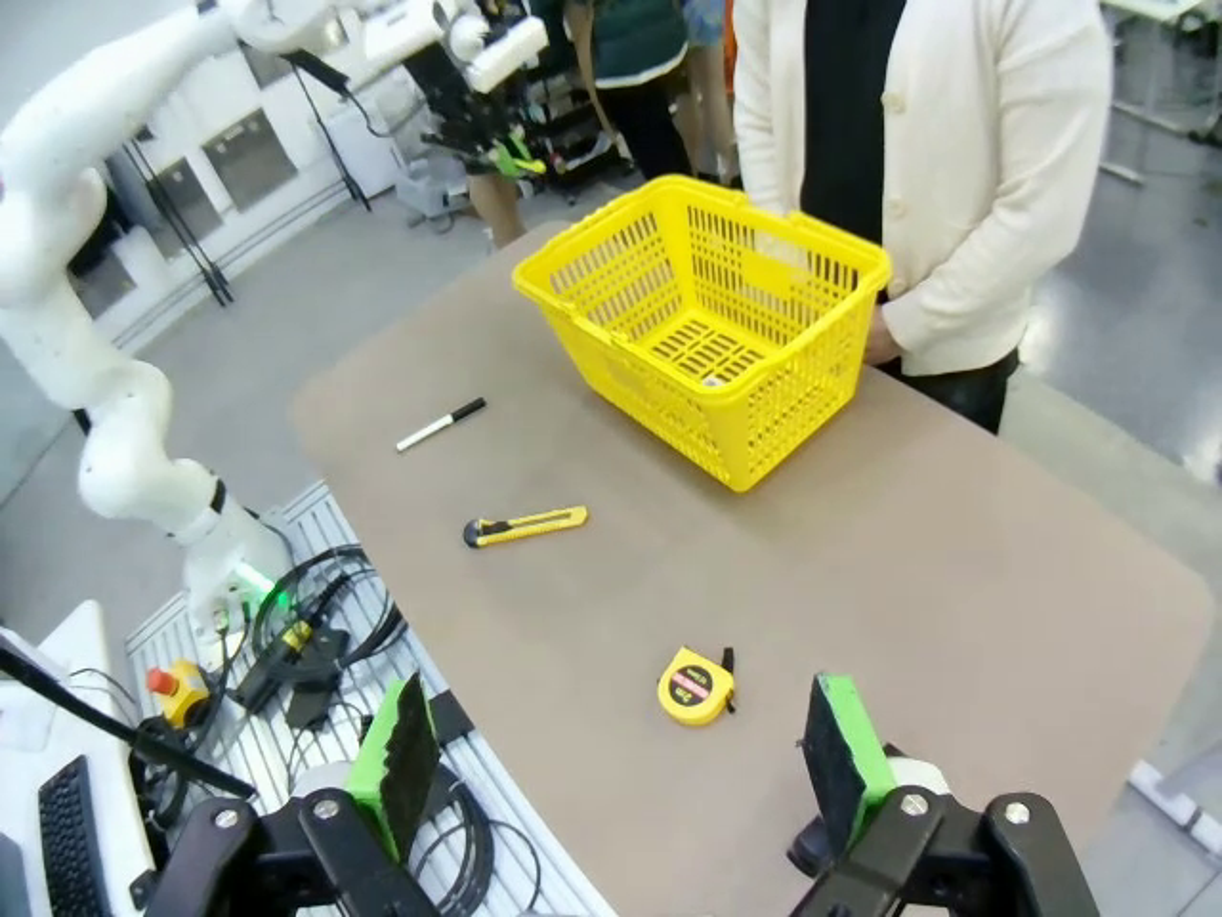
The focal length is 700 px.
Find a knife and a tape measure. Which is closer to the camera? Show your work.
Knife: at (526, 526), depth ≈ 75.7 cm
Tape measure: at (695, 684), depth ≈ 57.7 cm
Comparison: 57.7 < 75.7
Closer: tape measure
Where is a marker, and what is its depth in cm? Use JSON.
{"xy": [442, 425], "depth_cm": 91.0}
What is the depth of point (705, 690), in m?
0.569
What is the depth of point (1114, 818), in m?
1.054
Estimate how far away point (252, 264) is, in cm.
386.1
